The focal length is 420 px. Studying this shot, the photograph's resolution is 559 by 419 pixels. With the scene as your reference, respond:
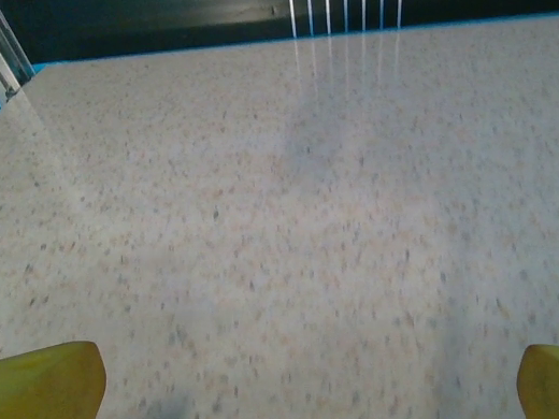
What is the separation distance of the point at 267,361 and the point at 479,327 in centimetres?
9.0

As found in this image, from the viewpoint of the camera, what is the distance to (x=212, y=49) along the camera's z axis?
42.8cm

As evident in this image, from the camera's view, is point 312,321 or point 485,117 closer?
point 312,321

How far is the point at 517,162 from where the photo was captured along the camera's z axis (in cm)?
24.0

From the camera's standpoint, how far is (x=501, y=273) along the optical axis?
0.186m

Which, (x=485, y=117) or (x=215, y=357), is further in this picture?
(x=485, y=117)

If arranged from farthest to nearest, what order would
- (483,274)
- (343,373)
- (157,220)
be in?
1. (157,220)
2. (483,274)
3. (343,373)

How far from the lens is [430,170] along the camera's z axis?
0.806 ft

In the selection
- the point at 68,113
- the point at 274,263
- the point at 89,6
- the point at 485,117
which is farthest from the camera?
the point at 89,6

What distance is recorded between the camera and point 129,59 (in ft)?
1.434

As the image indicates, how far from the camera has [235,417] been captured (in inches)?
6.20

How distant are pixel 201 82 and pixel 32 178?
0.516 feet

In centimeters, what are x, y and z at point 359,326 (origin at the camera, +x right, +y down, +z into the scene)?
(3.5, 5.0, 17.8)

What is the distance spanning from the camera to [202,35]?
0.462m

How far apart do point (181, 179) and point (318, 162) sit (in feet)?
0.291

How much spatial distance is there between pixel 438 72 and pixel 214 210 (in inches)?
8.56

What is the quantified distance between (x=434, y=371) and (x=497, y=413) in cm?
2.5

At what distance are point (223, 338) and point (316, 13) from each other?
14.58 inches

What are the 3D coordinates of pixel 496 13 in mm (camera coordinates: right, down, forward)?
(228, -207, 427)

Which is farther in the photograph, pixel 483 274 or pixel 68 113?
pixel 68 113

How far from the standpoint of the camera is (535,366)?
3.28 inches

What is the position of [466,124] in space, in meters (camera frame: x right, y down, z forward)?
(0.126, -0.058, 0.276)

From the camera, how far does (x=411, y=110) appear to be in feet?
0.975
